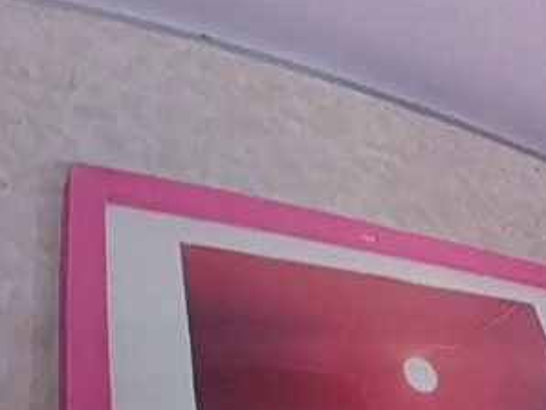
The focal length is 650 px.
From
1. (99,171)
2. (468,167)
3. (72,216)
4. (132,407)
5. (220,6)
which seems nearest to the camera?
(132,407)

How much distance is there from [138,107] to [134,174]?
0.292ft

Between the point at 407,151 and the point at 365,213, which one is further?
the point at 407,151

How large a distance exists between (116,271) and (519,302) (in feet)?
1.070

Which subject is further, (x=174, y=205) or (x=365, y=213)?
(x=365, y=213)

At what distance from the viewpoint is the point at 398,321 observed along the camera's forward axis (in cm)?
41.0

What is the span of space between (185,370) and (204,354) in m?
0.015

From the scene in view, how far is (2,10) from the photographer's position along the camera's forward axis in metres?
0.447

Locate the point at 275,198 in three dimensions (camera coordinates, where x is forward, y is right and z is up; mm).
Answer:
(446, 2, 4)

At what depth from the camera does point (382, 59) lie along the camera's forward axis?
0.627m

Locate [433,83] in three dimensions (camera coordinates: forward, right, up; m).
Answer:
(0.662, 0.168, 0.130)

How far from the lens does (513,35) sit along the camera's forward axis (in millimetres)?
625

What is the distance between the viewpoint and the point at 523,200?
63.4 centimetres

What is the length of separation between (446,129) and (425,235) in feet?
0.600

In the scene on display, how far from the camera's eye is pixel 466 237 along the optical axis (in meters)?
0.534

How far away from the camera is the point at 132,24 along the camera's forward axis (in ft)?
1.681

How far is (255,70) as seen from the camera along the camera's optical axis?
0.544 meters

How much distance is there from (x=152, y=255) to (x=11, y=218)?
0.081 meters

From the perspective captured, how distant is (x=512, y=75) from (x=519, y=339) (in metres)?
0.327

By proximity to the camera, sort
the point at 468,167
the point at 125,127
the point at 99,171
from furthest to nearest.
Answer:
1. the point at 468,167
2. the point at 125,127
3. the point at 99,171

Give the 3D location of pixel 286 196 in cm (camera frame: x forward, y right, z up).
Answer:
(45.1, 1.0, 0.6)

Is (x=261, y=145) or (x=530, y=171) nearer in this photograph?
(x=261, y=145)

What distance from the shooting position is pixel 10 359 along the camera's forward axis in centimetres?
28.1
